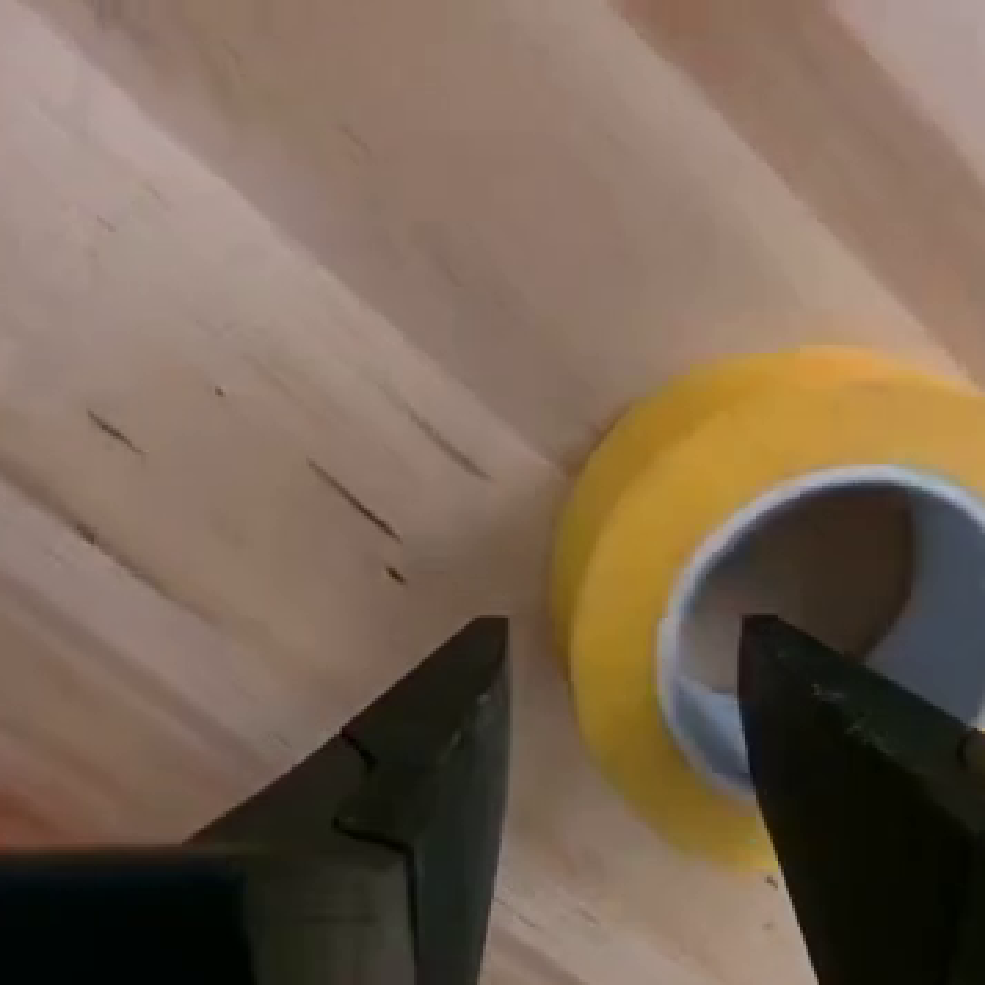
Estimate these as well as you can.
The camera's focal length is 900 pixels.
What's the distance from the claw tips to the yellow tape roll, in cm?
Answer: 3.3cm
